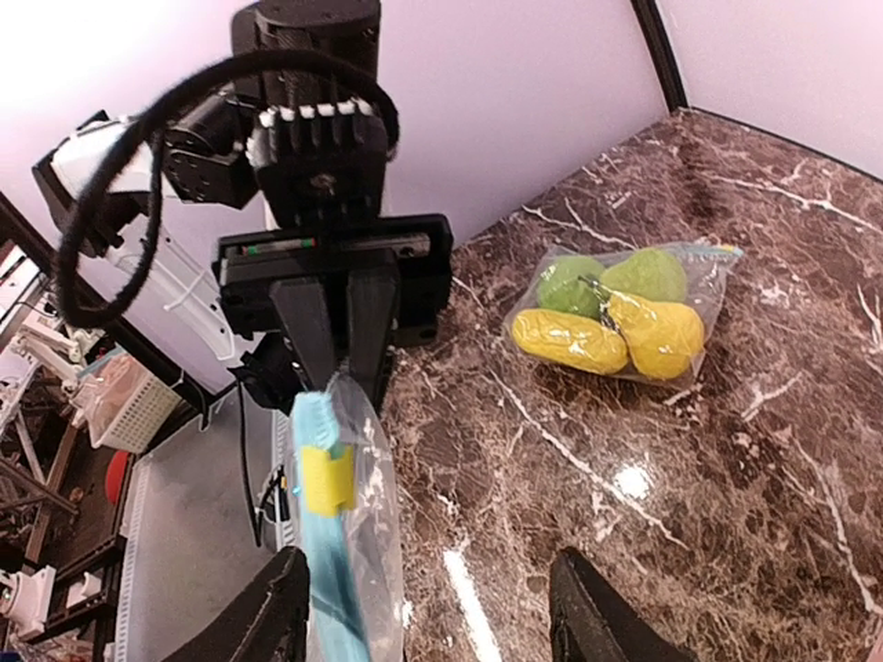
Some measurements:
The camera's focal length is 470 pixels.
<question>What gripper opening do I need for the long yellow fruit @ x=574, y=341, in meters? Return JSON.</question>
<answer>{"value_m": 0.044}</answer>
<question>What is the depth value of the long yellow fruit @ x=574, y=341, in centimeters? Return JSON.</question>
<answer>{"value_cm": 40.2}</answer>
